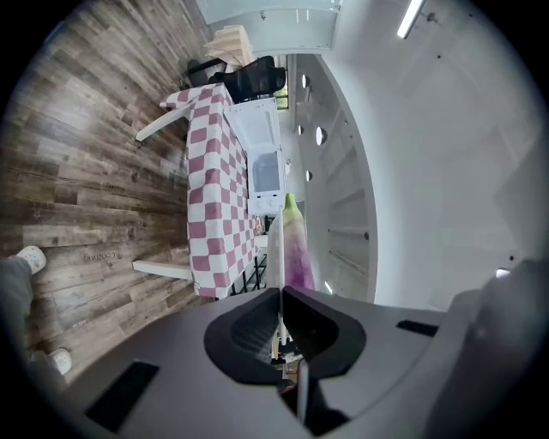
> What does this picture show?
A sideways wide-angle view from a gripper shows a room with a wood-look floor, a table under a checkered cloth, an open white container and a purple and green vegetable-like object.
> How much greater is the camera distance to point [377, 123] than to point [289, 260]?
The front-to-back separation from point [289, 260] back to point [377, 123] is 1.319 m.
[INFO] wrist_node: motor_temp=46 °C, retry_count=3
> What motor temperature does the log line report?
The log line reports a motor temperature of 46 °C.
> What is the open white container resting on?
The table with the checkered cloth
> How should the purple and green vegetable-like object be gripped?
Grip it gently around its middle so it isn't squashed or dropped.
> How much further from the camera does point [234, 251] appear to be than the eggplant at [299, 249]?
From the camera, point [234, 251] is more distant than the eggplant at [299, 249] by 0.457 m.
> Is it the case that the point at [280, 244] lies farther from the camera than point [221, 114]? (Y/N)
N
